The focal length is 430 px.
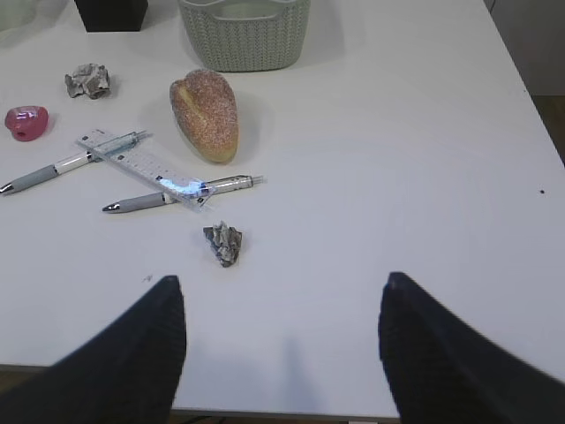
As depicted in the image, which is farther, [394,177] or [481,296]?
[394,177]

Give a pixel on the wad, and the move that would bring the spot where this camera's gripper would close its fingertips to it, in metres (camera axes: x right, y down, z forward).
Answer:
[223, 243], offset (-0.049, 0.015, 0.238)

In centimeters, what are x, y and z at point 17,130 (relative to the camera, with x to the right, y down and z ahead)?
(-27.2, -6.6, 44.6)

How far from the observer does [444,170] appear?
429mm

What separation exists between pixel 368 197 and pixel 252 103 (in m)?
0.179

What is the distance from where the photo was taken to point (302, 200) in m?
0.409

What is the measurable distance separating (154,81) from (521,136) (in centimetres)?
41.4

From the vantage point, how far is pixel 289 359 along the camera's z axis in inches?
12.57

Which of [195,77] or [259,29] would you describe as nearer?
[195,77]

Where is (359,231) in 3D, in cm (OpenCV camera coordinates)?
(6.8, 3.3, 38.6)

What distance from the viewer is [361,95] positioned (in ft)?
1.646

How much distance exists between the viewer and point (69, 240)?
38.3 centimetres

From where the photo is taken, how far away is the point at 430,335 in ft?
0.279

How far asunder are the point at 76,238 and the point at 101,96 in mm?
195

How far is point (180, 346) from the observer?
0.366 feet

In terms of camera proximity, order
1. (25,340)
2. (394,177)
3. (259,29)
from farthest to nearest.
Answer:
(259,29) → (394,177) → (25,340)

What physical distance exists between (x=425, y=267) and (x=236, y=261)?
6.27 inches

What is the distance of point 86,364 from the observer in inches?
3.01
